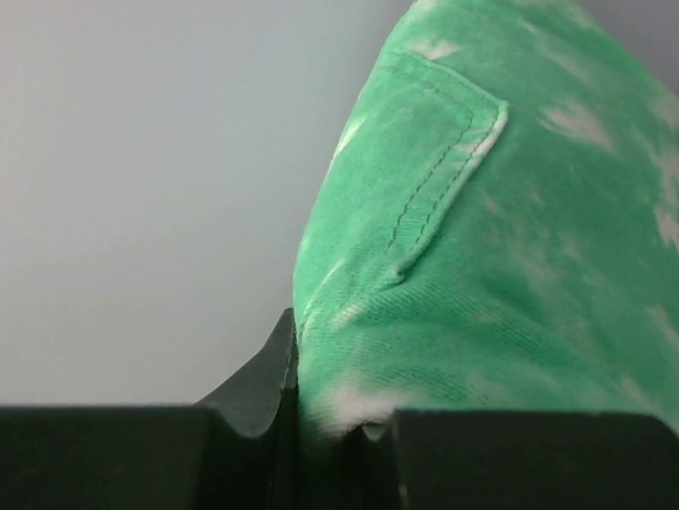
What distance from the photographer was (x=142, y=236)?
0.32 m

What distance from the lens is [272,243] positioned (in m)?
0.35

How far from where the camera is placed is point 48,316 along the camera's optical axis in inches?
13.13

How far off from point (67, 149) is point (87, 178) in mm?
20

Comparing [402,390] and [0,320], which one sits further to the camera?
[0,320]

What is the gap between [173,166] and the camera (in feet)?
0.98

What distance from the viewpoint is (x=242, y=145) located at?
302mm

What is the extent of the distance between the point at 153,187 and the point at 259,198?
0.221 feet

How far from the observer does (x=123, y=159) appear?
287 millimetres

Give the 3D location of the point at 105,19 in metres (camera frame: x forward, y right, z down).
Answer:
(0.244, -0.119, -0.120)

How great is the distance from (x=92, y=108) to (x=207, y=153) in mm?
67

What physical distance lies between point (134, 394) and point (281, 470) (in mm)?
375

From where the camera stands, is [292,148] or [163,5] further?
[292,148]

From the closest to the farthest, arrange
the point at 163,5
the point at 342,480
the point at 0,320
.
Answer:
the point at 342,480
the point at 163,5
the point at 0,320

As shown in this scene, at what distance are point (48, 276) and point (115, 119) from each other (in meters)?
0.12

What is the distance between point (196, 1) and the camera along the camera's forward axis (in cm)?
25.1

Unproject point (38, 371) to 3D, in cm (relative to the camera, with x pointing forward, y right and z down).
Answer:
(36.0, -22.7, 8.8)

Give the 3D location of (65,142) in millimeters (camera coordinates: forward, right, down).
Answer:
(272, -155, -64)

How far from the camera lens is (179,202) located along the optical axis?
31.3 cm

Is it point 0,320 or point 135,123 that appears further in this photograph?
point 0,320

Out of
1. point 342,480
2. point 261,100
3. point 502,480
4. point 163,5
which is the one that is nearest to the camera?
point 502,480

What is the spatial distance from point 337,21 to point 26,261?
24.3cm

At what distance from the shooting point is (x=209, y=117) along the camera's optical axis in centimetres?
28.7
